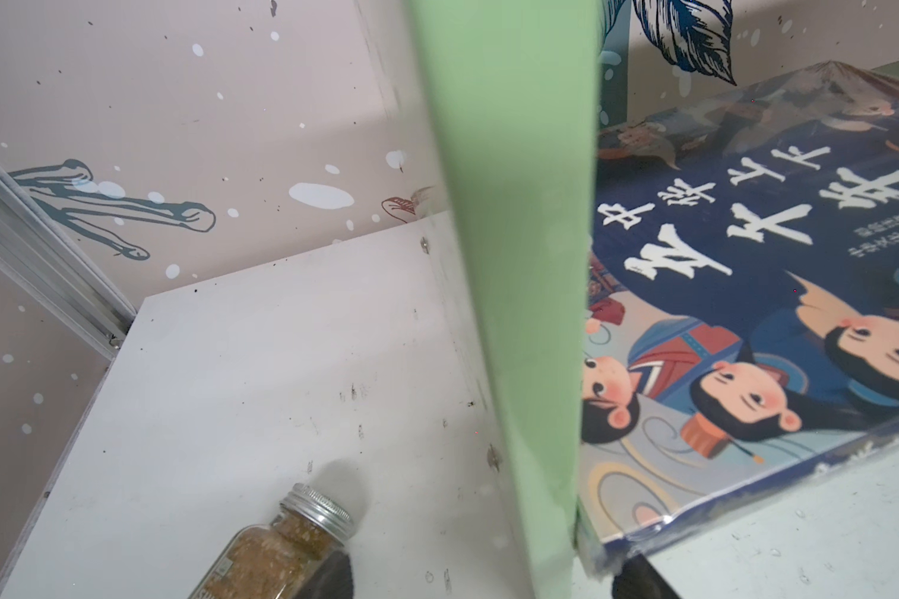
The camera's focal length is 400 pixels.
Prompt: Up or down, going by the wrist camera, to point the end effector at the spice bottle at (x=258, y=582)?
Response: Down from the camera's view.

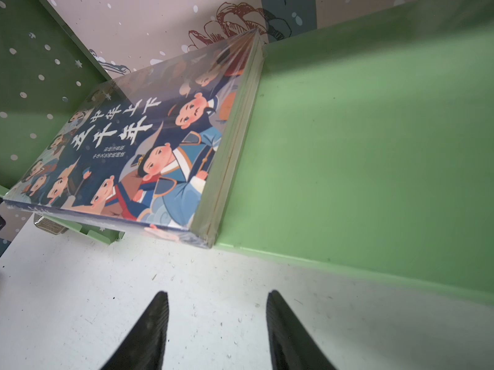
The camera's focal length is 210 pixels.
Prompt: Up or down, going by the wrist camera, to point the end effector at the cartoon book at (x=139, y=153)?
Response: Up from the camera's view.

